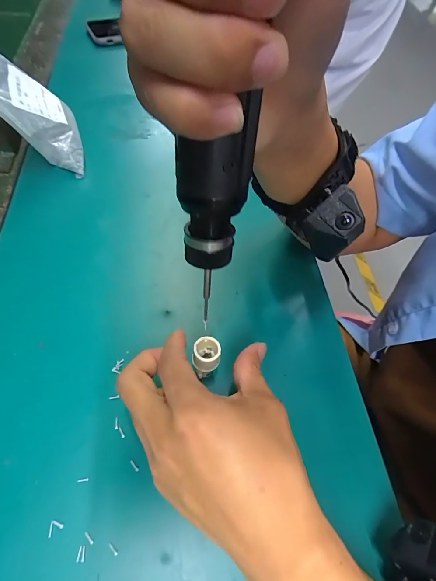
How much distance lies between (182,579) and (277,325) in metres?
0.20

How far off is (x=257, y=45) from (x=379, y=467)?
9.97 inches

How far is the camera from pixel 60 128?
337 mm

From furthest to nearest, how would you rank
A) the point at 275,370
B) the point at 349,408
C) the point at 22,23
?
the point at 22,23
the point at 275,370
the point at 349,408

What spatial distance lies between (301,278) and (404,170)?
0.12 metres

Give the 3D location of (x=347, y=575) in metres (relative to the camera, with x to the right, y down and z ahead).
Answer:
(0.055, 0.122, 0.130)

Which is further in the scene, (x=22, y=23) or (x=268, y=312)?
(x=22, y=23)

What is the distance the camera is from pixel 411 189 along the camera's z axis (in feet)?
0.90

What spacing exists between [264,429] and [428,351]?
21.8cm

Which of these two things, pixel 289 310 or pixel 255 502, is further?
pixel 289 310

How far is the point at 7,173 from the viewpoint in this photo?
0.35 metres

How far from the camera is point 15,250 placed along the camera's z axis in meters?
0.29

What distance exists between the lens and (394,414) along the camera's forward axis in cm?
33.5

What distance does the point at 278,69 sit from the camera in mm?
109

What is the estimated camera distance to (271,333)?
296mm

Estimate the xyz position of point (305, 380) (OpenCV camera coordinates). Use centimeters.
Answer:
(7.3, 7.8, 26.9)

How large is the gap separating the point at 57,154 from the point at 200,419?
1.100 ft

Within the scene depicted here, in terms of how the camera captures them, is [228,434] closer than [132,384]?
Yes

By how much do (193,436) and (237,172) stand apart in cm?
12.0

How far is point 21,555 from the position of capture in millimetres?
179

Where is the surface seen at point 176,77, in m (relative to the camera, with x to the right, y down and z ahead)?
(-0.013, -0.067, 0.107)

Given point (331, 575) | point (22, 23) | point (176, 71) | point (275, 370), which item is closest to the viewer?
point (176, 71)

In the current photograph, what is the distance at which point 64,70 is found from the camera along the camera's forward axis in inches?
19.67
